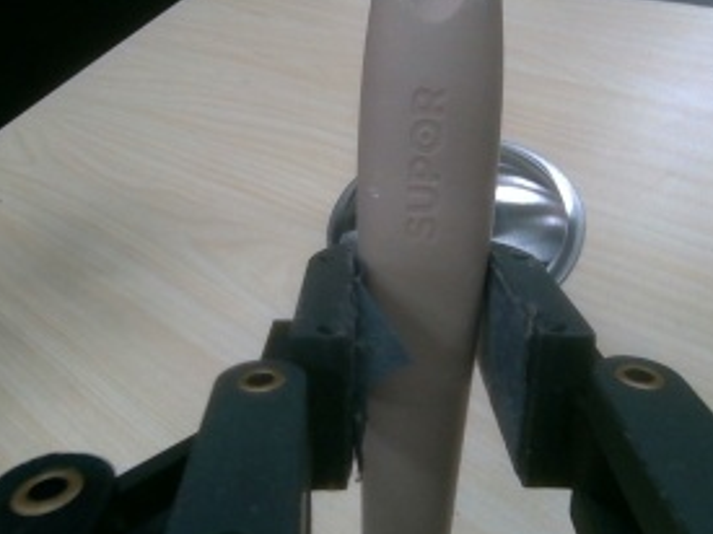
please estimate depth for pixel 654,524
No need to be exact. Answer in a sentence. The z-distance from the camera to pixel 654,524 is 5 cm.
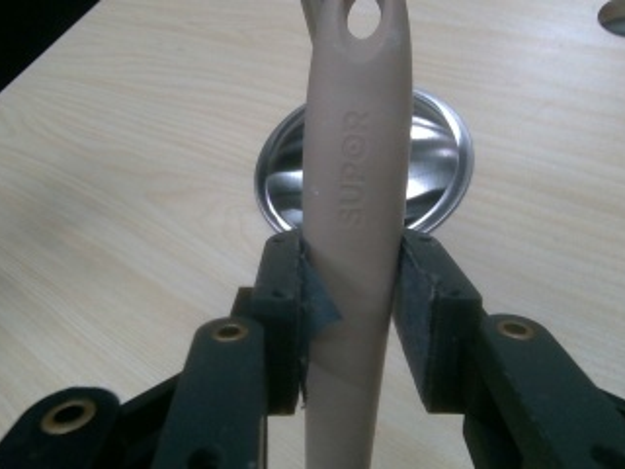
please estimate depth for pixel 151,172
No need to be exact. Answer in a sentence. The z-distance from the camera to pixel 151,172 is 33 cm.
